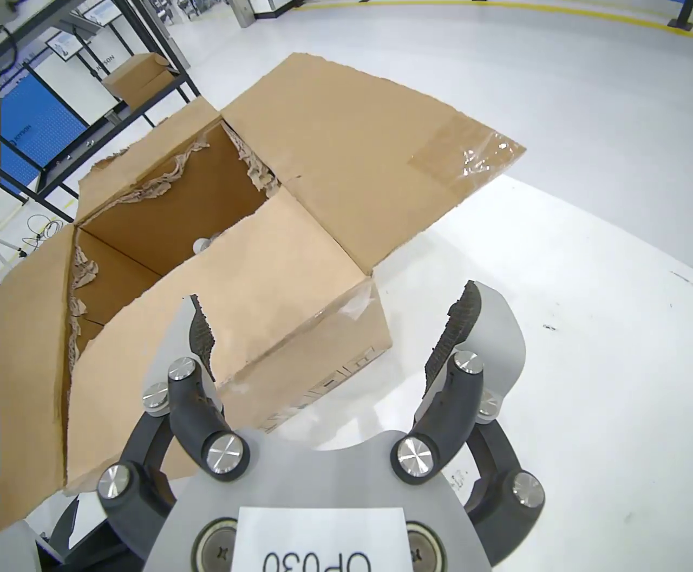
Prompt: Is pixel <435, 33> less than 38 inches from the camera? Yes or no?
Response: no

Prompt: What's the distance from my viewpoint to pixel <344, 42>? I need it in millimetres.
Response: 2264 millimetres

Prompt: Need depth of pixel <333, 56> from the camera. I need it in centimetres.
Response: 219.5 centimetres

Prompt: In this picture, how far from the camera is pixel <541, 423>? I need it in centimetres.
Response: 21.2 centimetres

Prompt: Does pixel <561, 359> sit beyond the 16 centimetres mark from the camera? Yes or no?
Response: yes

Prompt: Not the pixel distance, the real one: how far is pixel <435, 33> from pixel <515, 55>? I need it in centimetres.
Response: 74.9 centimetres

